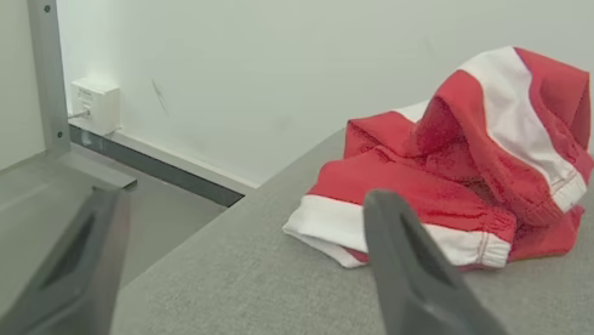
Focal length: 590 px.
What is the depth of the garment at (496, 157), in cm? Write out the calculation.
Actual size ≈ 15.3 cm
Edges: (344, 156), (592, 158)
Size in pixels = √((592 − 344)² + (158 − 156)²) = 248 px
Depth = focal length × actual size / size in pixels = 590 × 15.3 / 248 = 36.4 cm
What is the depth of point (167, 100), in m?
1.051
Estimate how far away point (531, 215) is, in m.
0.345
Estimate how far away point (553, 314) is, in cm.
32.3
